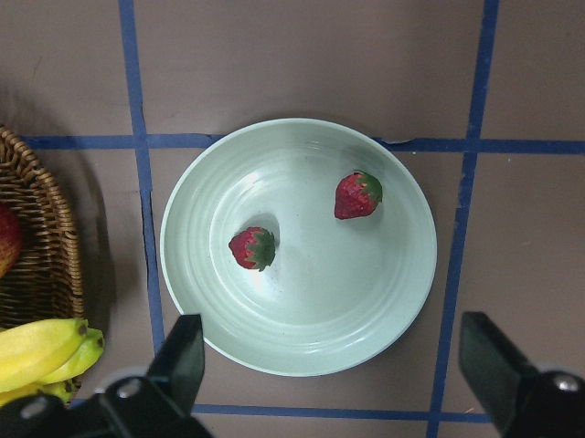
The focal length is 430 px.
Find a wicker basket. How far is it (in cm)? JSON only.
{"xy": [45, 238], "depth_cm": 32.4}
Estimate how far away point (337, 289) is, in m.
0.33
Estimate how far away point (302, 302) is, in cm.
33.8
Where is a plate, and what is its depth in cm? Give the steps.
Pixel: (384, 310)
Edge pixels: (160, 247), (436, 247)
Size in pixels = 436 - 160 = 276 px
Real size ≈ 19.6 cm
Distance = focal length × real size / size in pixels = 430 × 19.6 / 276 = 30.5 cm
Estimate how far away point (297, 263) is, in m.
0.33
